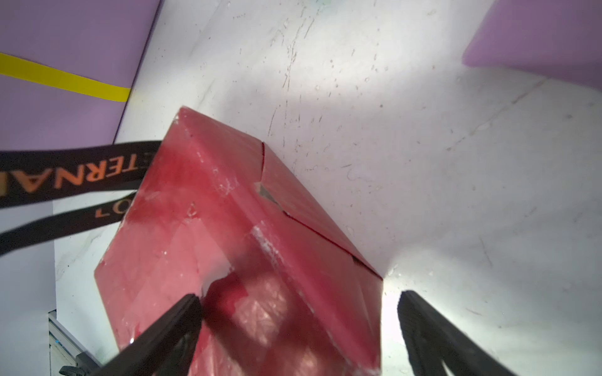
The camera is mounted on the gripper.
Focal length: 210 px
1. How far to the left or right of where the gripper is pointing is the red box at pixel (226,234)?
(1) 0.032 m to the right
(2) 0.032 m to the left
(2) 0.032 m to the left
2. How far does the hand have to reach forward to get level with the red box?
0.011 m.
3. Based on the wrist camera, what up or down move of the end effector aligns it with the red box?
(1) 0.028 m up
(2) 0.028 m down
(1) 0.028 m up
